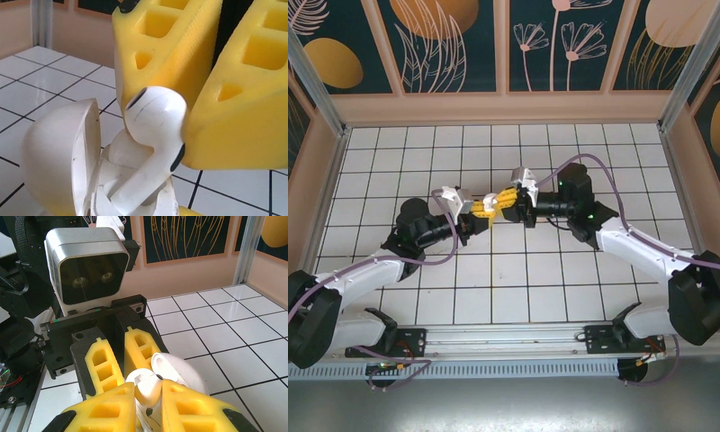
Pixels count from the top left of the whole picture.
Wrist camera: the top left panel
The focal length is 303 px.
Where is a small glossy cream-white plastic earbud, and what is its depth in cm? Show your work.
Location: (154, 133)
Opposite edges: (142, 203), (160, 87)
Size in pixels = sqrt((160 - 142)^2 + (203 - 87)^2) = 117 px
Physical size: about 2.8 cm
Depth = focal length * physical size / size in pixels = 303 * 2.8 / 117 = 7.3 cm
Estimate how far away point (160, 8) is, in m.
0.091
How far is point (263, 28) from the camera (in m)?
0.078
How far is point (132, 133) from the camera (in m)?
0.073
